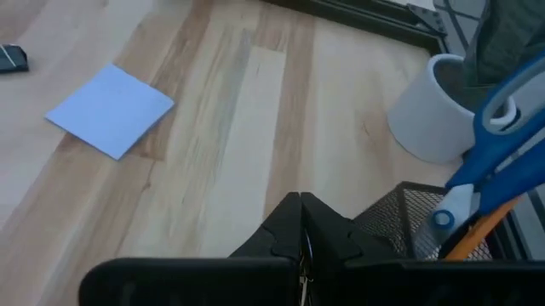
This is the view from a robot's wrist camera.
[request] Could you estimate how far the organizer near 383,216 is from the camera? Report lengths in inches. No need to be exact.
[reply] 6 in
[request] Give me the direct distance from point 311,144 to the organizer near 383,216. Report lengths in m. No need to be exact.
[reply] 0.13 m
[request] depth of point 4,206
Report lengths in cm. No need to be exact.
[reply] 19 cm
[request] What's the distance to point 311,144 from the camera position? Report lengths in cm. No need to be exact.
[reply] 28 cm
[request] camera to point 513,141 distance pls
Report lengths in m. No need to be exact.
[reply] 0.14 m
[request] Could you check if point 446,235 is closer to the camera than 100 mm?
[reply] no
